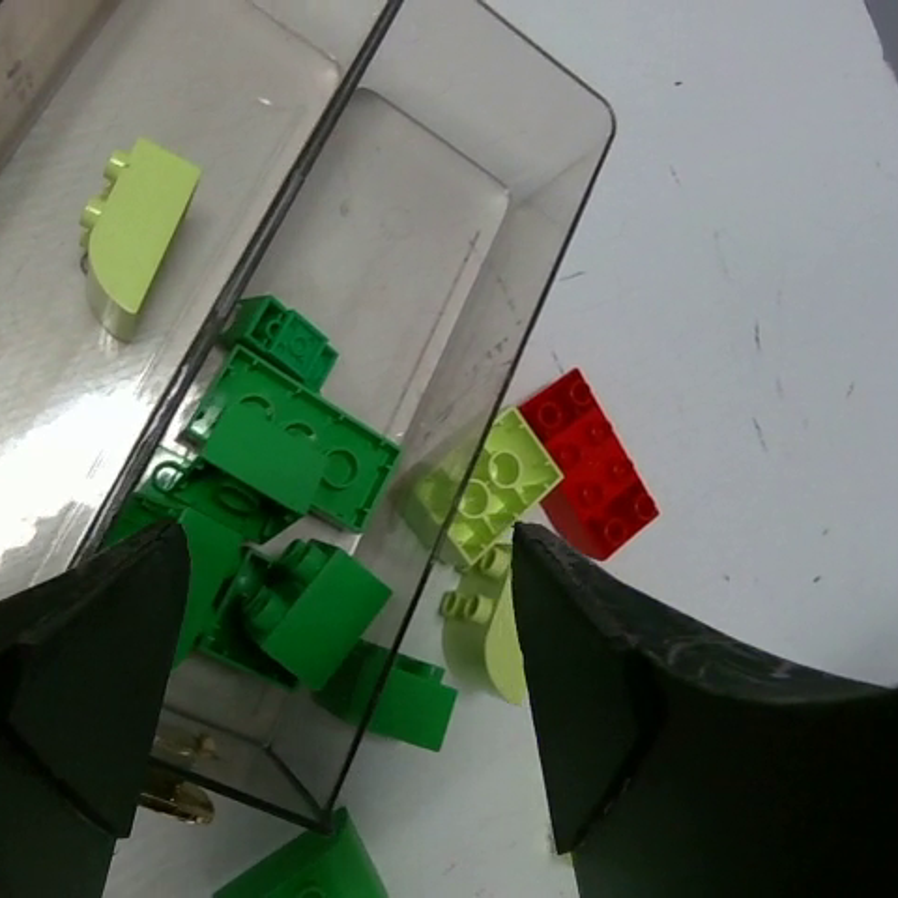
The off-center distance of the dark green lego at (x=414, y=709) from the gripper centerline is 2 centimetres right.
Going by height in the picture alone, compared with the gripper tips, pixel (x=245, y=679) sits lower.
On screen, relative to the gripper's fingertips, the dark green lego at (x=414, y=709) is lower.
